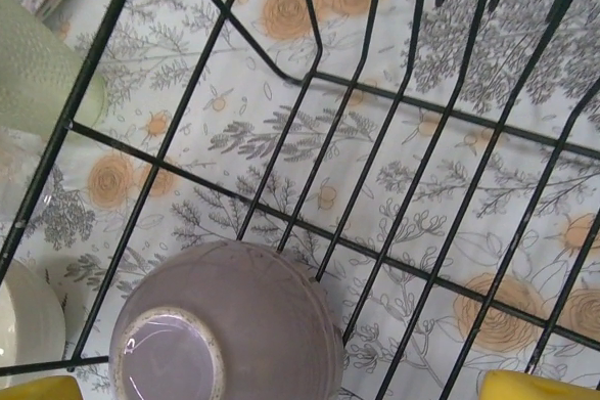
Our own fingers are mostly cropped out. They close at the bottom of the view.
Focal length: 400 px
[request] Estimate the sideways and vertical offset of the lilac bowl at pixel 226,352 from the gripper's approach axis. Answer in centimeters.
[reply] It's 1.9 centimeters left and 2.9 centimeters down in the gripper's frame.
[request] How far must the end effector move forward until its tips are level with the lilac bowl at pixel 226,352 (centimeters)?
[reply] 4.7 centimeters forward.
